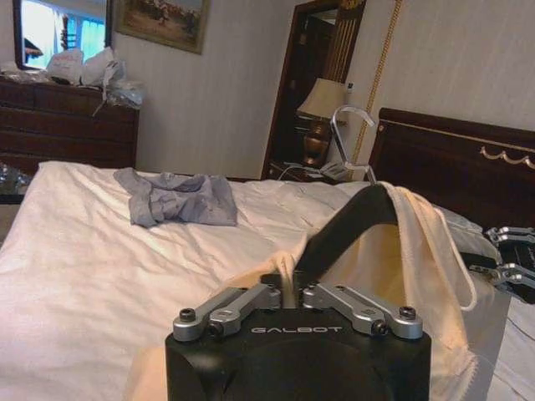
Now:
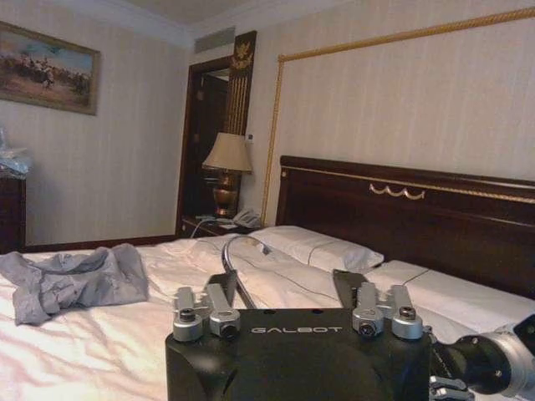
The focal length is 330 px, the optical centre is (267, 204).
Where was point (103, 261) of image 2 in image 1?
[200, 185]
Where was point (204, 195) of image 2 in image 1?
[293, 144]
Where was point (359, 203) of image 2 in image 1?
[464, 167]
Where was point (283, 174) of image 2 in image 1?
[381, 128]
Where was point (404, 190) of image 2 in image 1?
[525, 158]
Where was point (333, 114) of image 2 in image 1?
[451, 64]
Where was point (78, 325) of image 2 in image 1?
[178, 234]
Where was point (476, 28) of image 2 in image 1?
out of view
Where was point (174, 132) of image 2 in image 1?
[272, 76]
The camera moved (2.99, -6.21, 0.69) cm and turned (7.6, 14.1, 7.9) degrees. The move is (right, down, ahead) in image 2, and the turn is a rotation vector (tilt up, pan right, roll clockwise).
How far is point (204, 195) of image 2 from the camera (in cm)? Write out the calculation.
Same point in image 1: (293, 144)
Lens distortion: small
Corrected for the turn = (293, 144) rotated by (-7.6, -14.1, -7.9) degrees = (206, 191)
Shift in y = 191 - 195 = -4 px, too small to triangulate
Estimated depth ~ 393.1 cm
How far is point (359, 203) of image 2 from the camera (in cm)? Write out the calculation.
Same point in image 1: (464, 167)
Lens distortion: small
Corrected for the turn = (464, 167) rotated by (-7.6, -14.1, -7.9) degrees = (362, 194)
Shift in y = 194 - 203 = -9 px, too small to triangulate
Estimated depth ~ 215.3 cm
